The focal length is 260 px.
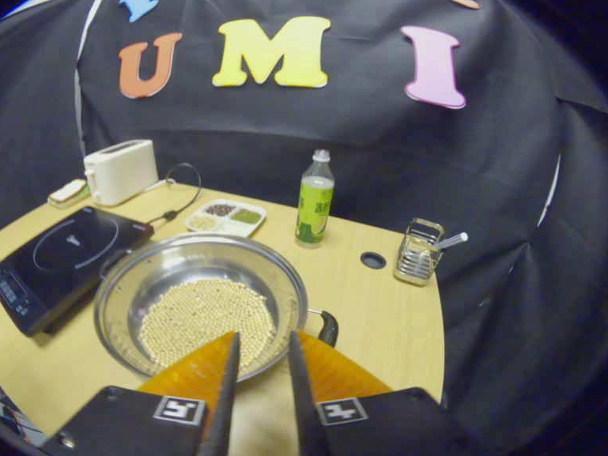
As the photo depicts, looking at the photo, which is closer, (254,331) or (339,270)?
(254,331)

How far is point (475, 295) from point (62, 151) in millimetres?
1679

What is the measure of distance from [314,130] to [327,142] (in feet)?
0.168

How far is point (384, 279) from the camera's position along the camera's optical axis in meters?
0.446

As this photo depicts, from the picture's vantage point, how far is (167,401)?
0.181 feet

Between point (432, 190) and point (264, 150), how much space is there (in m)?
0.496

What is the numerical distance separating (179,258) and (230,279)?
0.087 m

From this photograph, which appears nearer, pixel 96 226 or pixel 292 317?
pixel 292 317

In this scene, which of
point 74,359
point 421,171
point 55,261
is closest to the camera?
point 74,359

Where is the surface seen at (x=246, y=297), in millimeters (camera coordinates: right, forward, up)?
(-83, 353, -116)

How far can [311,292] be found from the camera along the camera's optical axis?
0.394 meters

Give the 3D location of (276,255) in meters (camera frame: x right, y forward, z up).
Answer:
(-0.038, 0.348, -0.043)

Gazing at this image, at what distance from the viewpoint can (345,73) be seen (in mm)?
546

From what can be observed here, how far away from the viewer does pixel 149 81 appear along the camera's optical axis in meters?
0.609

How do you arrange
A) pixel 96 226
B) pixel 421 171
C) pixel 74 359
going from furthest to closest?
pixel 421 171 → pixel 96 226 → pixel 74 359

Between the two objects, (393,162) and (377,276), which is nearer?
(377,276)

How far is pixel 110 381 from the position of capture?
0.608ft

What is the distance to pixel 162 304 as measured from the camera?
0.306 m

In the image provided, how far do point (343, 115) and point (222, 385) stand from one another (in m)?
0.678

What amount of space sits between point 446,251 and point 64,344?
37.42 inches

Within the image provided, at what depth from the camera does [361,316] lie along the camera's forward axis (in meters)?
0.360

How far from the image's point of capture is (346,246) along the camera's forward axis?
20.61 inches

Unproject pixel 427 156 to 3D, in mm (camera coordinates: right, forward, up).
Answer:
(338, 604, 215)
